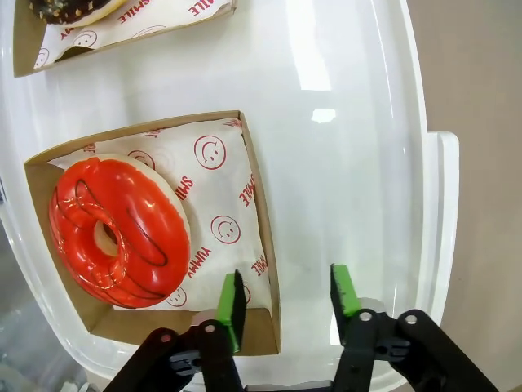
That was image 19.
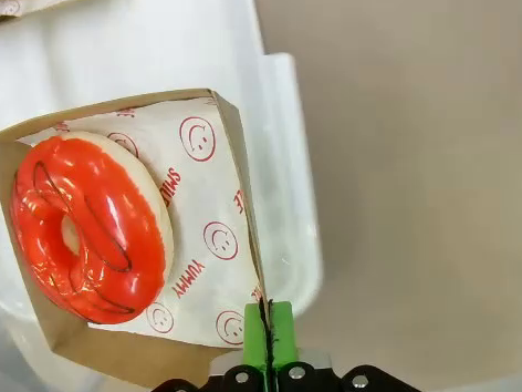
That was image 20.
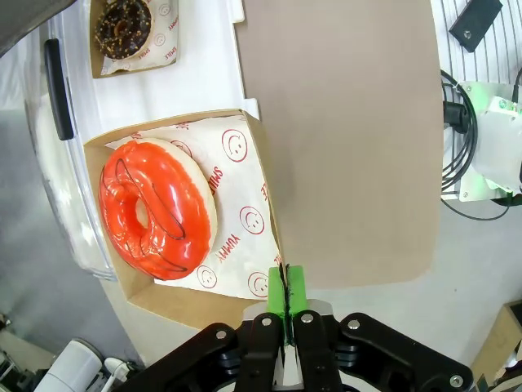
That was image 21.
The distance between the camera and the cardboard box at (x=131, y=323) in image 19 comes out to 18.1 cm.
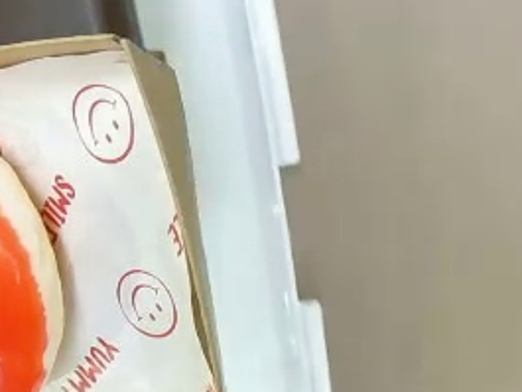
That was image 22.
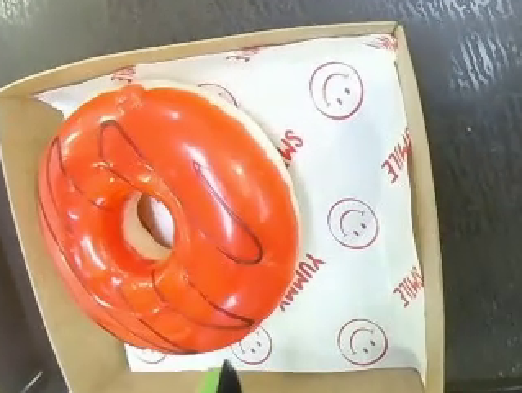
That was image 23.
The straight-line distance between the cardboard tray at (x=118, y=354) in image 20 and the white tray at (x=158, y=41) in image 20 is 18.5 cm.
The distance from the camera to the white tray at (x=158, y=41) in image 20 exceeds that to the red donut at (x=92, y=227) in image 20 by 8.4 cm.
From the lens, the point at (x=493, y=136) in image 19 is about 13.3 cm away.
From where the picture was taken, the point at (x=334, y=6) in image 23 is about 20.6 cm away.
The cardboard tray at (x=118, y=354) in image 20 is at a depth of 19.5 cm.
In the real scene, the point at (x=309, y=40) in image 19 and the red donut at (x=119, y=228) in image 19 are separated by 13.0 cm, point to point.
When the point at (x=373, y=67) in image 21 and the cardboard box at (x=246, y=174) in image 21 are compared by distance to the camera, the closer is the cardboard box at (x=246, y=174) in image 21.
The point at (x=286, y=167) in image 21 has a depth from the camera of 39.9 cm.
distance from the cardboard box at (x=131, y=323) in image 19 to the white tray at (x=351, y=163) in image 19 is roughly 17.5 cm
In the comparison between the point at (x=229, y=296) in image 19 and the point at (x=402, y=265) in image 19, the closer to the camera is the point at (x=229, y=296) in image 19.
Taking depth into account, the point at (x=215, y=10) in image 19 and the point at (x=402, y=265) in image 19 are 16.5 cm apart.
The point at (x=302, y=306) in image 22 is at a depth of 49.8 cm.
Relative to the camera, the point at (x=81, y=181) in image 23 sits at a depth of 17.5 cm.
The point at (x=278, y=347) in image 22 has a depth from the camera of 52.0 cm.
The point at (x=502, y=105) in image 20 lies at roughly 22.9 cm from the camera.
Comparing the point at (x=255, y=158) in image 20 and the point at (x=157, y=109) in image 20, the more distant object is the point at (x=255, y=158) in image 20.
